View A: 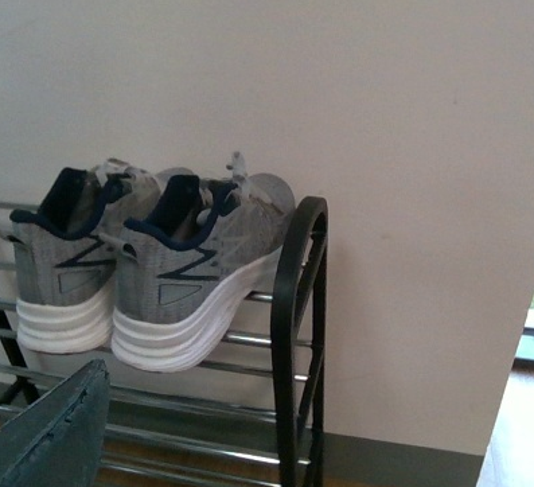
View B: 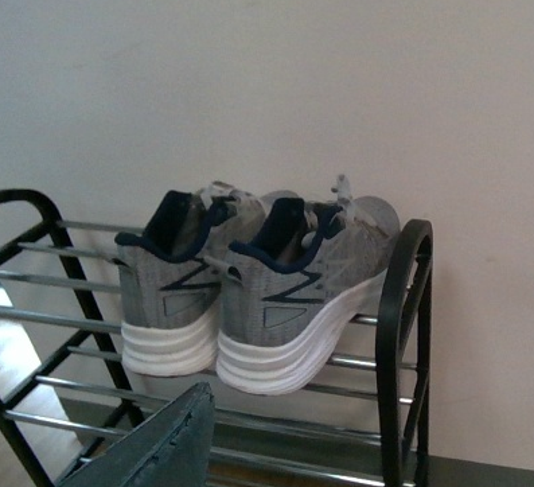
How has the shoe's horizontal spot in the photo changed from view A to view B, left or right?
right

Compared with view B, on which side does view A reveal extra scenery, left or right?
right

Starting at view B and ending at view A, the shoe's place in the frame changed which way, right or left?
left

